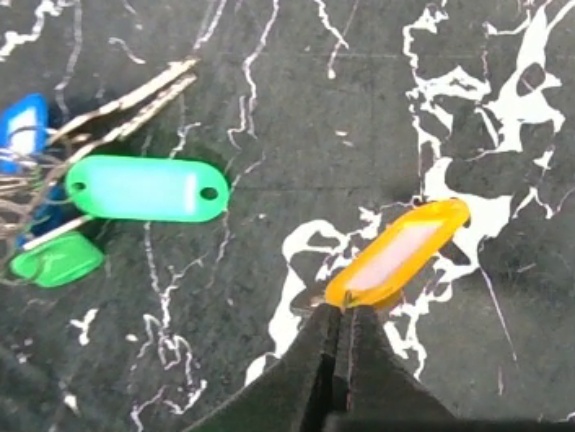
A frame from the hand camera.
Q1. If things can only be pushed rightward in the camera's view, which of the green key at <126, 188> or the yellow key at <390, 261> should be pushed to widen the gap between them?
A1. The yellow key.

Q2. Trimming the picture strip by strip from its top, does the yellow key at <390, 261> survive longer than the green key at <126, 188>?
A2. Yes.

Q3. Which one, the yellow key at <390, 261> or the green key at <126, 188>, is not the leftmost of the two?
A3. The yellow key.

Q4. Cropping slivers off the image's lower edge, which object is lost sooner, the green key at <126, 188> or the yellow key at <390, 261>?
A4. The yellow key.

